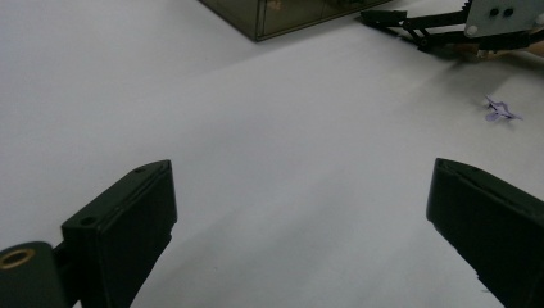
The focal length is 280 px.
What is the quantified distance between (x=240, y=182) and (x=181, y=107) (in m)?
0.067

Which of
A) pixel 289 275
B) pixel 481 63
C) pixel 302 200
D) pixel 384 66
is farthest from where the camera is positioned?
pixel 481 63

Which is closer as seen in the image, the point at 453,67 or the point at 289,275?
the point at 289,275

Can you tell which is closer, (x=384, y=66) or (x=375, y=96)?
(x=375, y=96)

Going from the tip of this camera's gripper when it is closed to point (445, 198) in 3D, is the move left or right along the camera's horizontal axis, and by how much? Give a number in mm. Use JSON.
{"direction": "right", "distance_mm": 44}

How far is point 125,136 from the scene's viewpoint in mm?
154

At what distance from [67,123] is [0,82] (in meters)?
0.060

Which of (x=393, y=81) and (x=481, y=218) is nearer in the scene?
(x=481, y=218)

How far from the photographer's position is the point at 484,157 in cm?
17.7

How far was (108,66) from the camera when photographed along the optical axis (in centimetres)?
19.3

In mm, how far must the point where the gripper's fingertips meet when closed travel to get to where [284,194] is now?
32

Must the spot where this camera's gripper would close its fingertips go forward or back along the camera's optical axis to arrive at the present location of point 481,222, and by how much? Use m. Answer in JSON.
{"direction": "back", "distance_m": 0.040}

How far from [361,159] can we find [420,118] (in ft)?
0.219

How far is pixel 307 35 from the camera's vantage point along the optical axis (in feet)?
0.829

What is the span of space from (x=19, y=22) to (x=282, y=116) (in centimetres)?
21.8

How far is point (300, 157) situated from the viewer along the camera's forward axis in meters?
0.160

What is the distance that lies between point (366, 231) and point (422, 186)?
0.049 meters

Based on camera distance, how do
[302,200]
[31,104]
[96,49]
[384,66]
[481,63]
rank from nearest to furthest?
[302,200], [31,104], [96,49], [384,66], [481,63]

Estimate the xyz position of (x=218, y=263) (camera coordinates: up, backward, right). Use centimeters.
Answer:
(-4.6, -11.7, -2.3)

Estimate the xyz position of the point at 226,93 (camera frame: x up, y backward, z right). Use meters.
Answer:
(0.041, -0.188, -0.031)

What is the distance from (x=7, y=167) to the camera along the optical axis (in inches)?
5.27

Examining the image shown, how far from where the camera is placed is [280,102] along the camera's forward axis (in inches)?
7.43

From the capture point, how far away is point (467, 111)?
8.17 inches

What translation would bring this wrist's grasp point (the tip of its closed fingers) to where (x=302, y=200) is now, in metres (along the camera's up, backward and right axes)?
(-0.016, -0.028, 0.006)

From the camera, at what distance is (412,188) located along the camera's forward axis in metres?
0.155

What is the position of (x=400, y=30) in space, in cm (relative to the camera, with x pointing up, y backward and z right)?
(12.8, -28.4, 13.2)
